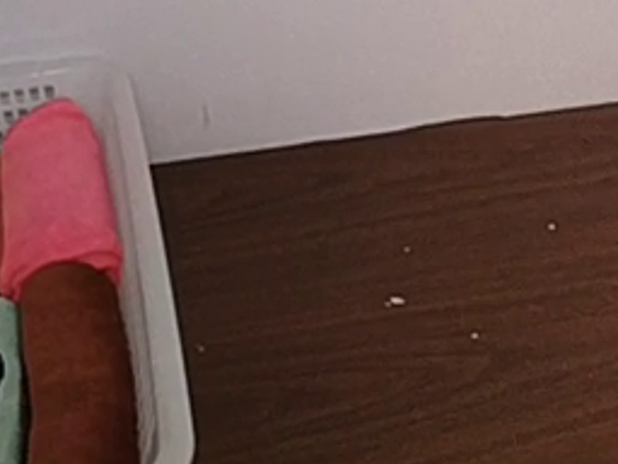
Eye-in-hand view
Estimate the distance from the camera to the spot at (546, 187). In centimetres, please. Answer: 60.4 centimetres
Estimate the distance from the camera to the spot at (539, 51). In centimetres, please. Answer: 63.9 centimetres
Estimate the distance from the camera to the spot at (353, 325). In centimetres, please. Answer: 50.1 centimetres
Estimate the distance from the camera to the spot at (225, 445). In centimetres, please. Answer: 43.3 centimetres
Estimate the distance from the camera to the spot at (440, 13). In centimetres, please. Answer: 59.4 centimetres
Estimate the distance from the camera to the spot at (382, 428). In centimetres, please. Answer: 44.5 centimetres
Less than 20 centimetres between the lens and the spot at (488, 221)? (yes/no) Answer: no
